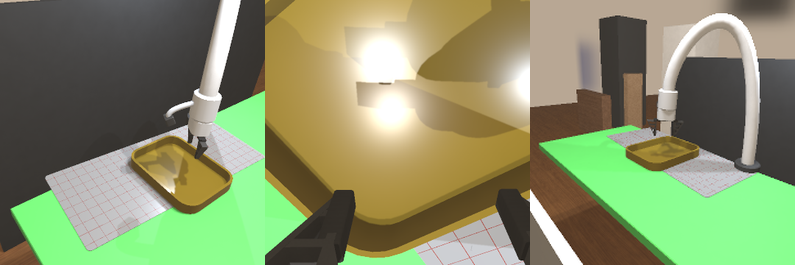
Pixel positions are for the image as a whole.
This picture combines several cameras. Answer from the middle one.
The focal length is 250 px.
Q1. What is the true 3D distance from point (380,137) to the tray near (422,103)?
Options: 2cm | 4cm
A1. 4cm

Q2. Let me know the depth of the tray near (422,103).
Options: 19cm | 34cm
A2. 19cm

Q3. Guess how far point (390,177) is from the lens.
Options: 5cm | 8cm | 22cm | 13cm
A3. 22cm

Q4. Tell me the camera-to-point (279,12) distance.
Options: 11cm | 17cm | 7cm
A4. 17cm

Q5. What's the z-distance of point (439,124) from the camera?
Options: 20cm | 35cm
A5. 20cm

